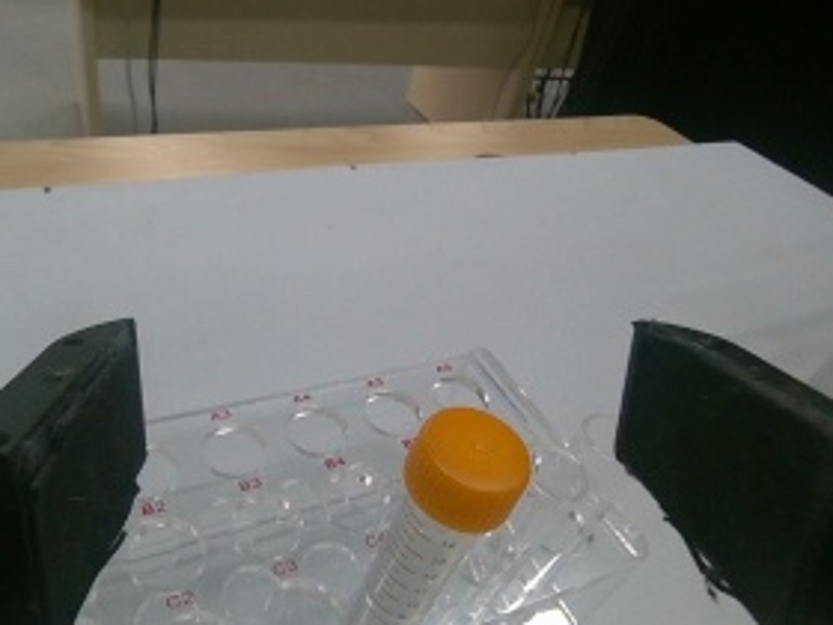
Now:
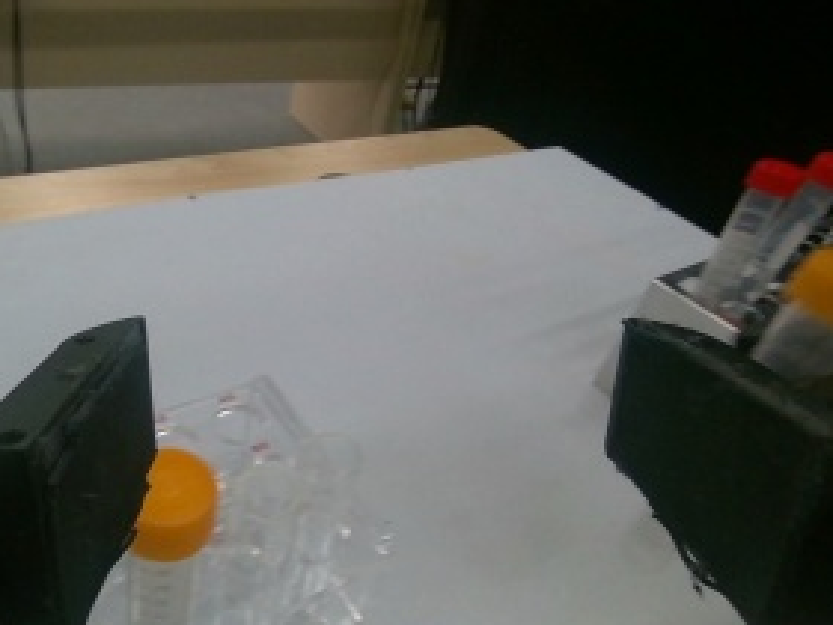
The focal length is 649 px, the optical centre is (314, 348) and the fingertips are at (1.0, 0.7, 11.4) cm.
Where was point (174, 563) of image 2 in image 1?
[468, 534]
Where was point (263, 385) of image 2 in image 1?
[481, 358]
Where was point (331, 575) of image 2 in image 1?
[575, 572]
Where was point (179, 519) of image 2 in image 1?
[496, 485]
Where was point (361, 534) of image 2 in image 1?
[609, 531]
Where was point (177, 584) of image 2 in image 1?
[453, 558]
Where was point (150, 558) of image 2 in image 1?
[444, 524]
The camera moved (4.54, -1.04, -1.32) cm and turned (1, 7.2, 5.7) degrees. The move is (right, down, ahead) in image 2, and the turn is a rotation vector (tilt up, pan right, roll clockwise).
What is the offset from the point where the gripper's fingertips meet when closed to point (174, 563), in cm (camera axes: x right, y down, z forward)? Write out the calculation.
Match in image 1: (468, 534)
Lens distortion: small
With the camera's turn undone = (468, 534) rotated by (-1, -7.2, -5.7) degrees = (402, 530)
Parallax in x = 402 − 174 = 228 px
Pixels from centre = 402 − 314 = 88 px
Depth = (focal length × move right − pixels from centre × move ahead) / parallax = (649 × 4.54 − 88 × (-1.32)) / 228 = (2946.46 − (-116.16)) / 228 = 3062.62 / 228 = 13.4 cm
Right of the camera = (x − centre x) × depth / focal length = (174 − 314) × 13.4 / 649 = -2.9 cm
Down from the camera = (y − centre y) × depth / focal length = (563 − 348) × 13.4 / 649 = 4.4 cm
Offset = (right, down, depth) − fingertips = (-2.9, 4.4, 13.4) − (1.0, 0.7, 11.4) = (-3.9, 3.7, 2.0) cm
Between the fingers? no
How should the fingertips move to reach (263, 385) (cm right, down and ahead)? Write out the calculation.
Match in image 1: (481, 358)
Lens distortion: small
With the camera's turn undone = (481, 358) rotated by (-1, -7.2, -5.7) degrees = (397, 357)
Parallax in x = 397 − 263 = 134 px
Pixels from centre = 397 − 314 = 83 px
Depth = (focal length × move right − pixels from centre × move ahead) / parallax = (649 × 4.54 − 83 × (-1.32)) / 134 = (2946.46 − (-109.56)) / 134 = 3056.02 / 134 = 22.8 cm
Right of the camera = (x − centre x) × depth / focal length = (263 − 314) × 22.8 / 649 = -1.8 cm
Down from the camera = (y − centre y) × depth / focal length = (385 − 348) × 22.8 / 649 = 1.3 cm
Offset = (right, down, depth) − fingertips = (-1.8, 1.3, 22.8) − (1.0, 0.7, 11.4) = (-2.8, 0.6, 11.4) cm
Between the fingers? no
